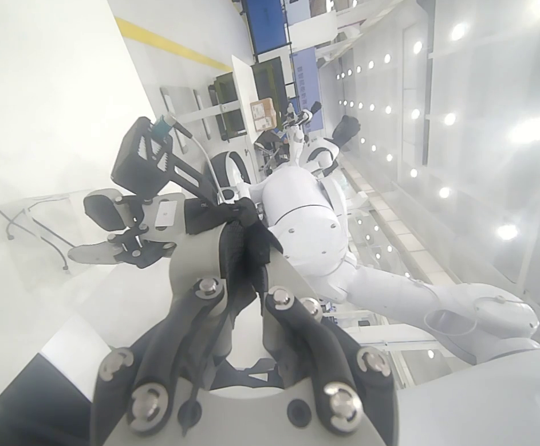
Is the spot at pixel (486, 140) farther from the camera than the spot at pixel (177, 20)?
yes

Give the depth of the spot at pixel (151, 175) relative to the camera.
0.19 m

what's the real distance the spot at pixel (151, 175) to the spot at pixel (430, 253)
6.56 m

